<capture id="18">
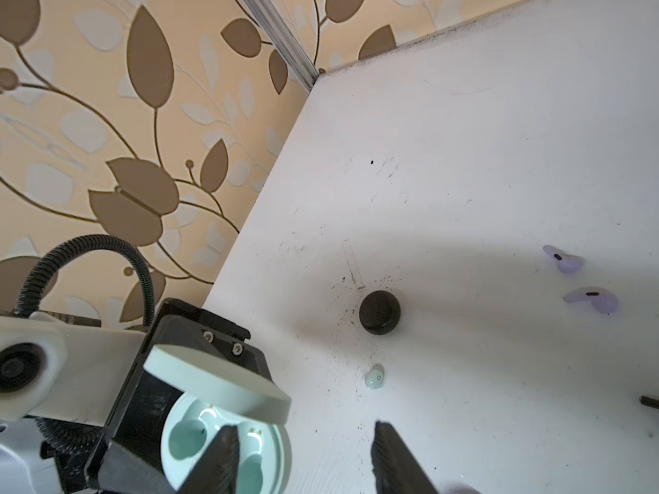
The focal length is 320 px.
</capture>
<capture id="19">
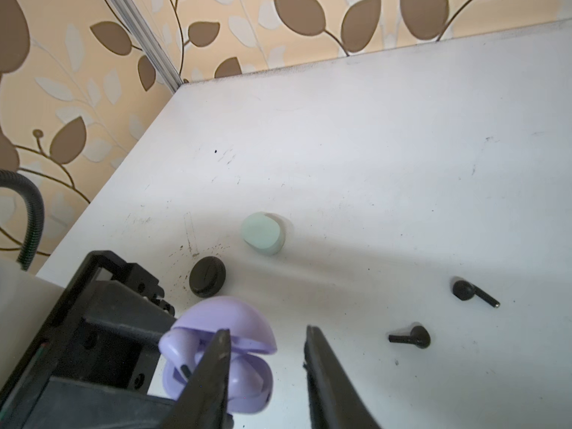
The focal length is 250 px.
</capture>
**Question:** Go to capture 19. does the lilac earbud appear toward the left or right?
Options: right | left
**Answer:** left

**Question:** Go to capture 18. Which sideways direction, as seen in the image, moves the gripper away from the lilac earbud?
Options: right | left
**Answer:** left

